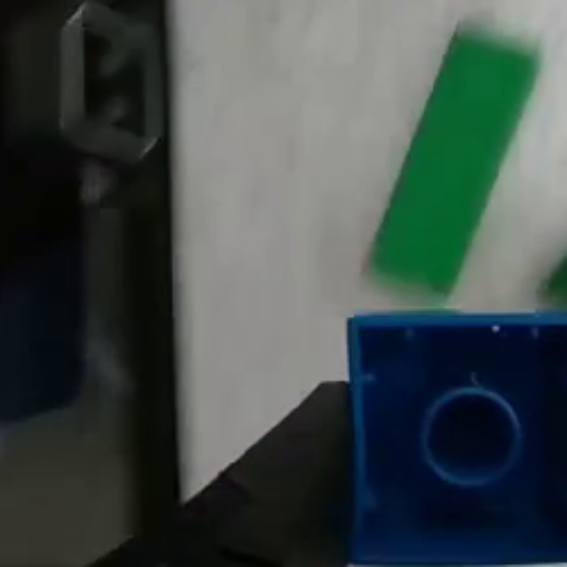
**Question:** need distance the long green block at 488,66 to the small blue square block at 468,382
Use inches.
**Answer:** 6.7 in

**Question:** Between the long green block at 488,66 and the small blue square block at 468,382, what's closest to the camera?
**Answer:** The small blue square block is closer.

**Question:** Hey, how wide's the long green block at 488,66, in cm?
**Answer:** 3.0 cm

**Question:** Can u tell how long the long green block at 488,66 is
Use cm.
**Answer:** About 8.6 cm.

